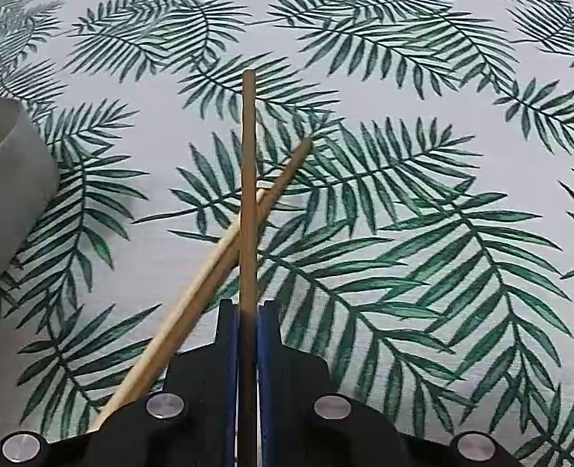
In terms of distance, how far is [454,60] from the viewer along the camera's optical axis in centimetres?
29.0

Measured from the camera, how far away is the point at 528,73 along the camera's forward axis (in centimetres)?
27.7

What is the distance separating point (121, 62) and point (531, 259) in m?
0.311

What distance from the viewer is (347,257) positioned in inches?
8.02

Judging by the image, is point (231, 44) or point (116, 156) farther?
point (231, 44)

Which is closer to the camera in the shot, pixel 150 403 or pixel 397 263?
pixel 150 403

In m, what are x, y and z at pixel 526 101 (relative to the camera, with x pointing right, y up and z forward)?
(0.156, 0.081, 0.259)

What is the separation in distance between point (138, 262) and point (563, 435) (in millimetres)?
202

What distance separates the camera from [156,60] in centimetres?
32.5

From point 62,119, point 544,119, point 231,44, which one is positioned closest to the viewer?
point 544,119

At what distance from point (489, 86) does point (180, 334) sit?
0.788ft

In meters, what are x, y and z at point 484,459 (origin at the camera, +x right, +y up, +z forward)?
(0.035, -0.039, 0.068)

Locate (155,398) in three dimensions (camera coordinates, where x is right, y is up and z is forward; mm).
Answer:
(-24, -32, 81)

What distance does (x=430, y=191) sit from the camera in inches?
8.76

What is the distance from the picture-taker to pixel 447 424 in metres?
0.154

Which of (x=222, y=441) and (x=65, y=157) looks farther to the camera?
(x=65, y=157)

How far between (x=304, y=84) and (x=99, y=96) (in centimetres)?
14.7

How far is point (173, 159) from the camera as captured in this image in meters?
0.253

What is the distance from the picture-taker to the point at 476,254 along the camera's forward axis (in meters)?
0.198

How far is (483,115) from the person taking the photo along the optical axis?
0.831 ft

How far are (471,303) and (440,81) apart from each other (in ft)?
0.523

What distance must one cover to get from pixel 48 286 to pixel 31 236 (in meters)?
0.041

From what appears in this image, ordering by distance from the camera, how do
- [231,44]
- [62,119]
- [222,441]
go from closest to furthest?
[222,441] → [62,119] → [231,44]
